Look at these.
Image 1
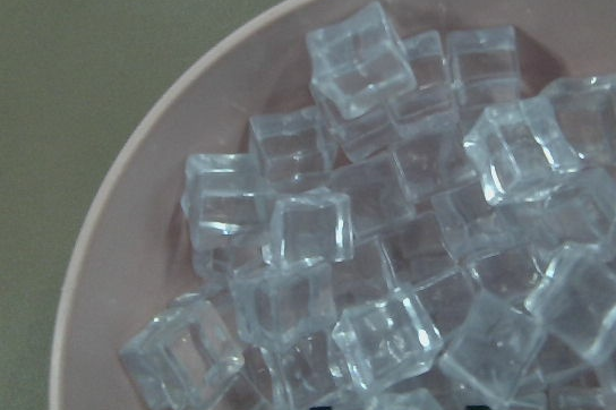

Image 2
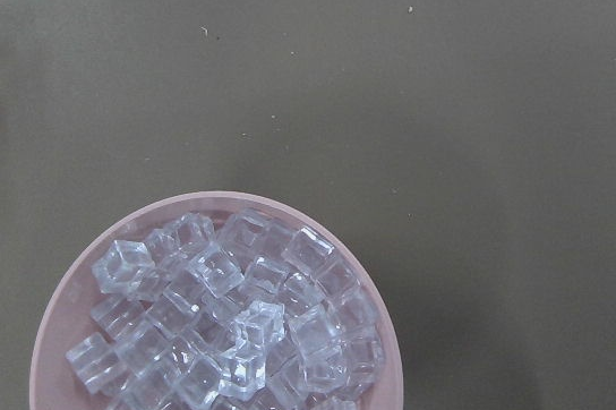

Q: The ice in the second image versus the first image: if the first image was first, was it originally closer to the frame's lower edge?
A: No
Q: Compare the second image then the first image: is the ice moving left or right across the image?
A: Right
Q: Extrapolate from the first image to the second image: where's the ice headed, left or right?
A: Left
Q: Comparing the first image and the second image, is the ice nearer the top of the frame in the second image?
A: No
